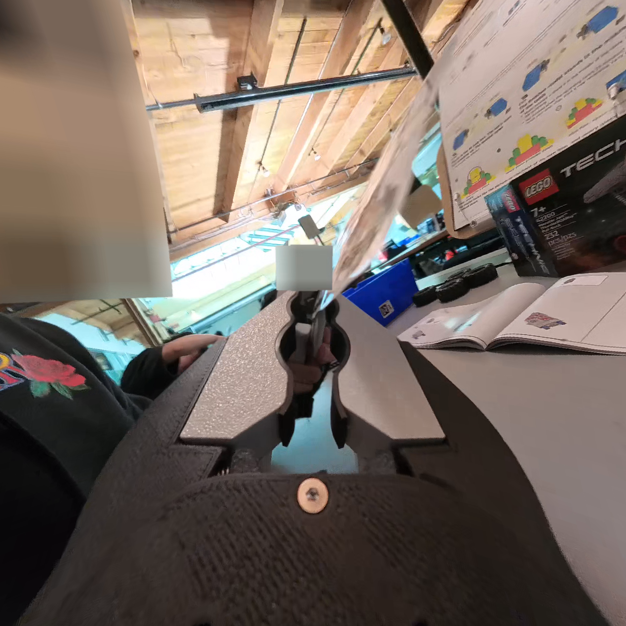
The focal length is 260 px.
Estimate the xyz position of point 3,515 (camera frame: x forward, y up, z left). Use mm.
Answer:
(151, -116, 178)

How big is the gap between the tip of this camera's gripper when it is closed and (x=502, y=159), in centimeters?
51.7

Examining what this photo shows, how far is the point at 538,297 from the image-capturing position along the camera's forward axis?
0.310 m

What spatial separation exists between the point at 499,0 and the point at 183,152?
13.417 feet

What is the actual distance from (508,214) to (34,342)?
58.0 centimetres

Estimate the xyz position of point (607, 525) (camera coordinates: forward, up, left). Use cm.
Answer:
(10.7, -8.7, -12.0)

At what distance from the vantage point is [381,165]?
102 mm

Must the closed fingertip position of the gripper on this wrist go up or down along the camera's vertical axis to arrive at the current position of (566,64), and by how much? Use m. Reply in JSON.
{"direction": "up", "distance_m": 0.341}

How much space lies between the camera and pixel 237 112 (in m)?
3.452

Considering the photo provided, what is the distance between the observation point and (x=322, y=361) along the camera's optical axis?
25.9cm

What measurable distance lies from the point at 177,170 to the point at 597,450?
477.4cm

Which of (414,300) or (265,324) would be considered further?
(414,300)

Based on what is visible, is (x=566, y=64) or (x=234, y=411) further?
(x=566, y=64)

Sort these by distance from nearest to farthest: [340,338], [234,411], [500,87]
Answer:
[234,411] < [340,338] < [500,87]

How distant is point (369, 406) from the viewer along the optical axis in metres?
0.071

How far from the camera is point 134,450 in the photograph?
60mm

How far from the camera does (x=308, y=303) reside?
0.138m

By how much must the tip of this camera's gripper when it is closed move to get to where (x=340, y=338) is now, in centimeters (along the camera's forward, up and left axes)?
(-5.3, -2.4, -1.0)

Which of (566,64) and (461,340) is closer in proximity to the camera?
(461,340)

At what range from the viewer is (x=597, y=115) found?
0.347 meters

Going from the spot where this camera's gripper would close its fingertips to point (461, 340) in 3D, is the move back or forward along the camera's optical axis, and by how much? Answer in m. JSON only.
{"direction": "forward", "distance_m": 0.145}

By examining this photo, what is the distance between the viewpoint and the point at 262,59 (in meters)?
2.671

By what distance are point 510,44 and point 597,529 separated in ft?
2.227

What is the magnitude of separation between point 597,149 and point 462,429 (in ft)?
1.243

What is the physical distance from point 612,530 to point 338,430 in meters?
0.127

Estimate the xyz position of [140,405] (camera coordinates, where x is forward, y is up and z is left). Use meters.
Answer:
(0.350, -0.123, 0.230)

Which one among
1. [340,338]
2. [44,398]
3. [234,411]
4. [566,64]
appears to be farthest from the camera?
[566,64]
